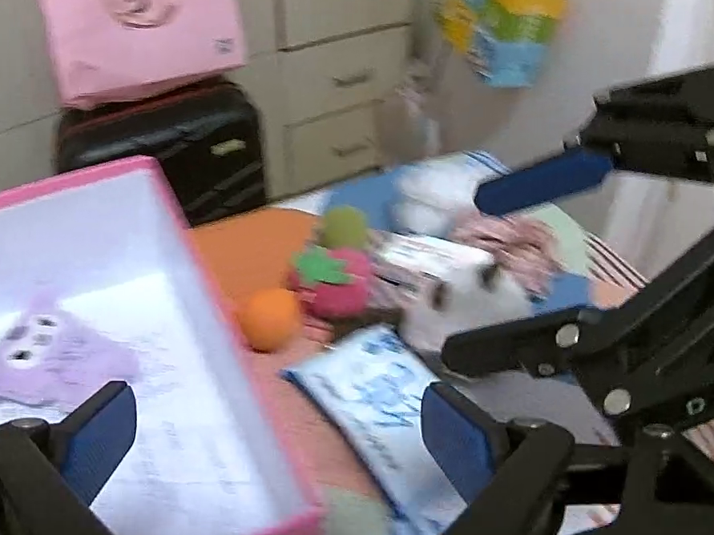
In three-dimensional space, how far apart are the purple plush at (49, 360) and the box at (209, 476), in mm? Reply in plain English.
=> Looks like 127 millimetres.
Could you tell me the width of the red strawberry-shaped plush at (334, 280), in mm? Reply in plain English.
=> Somewhere near 60 millimetres.
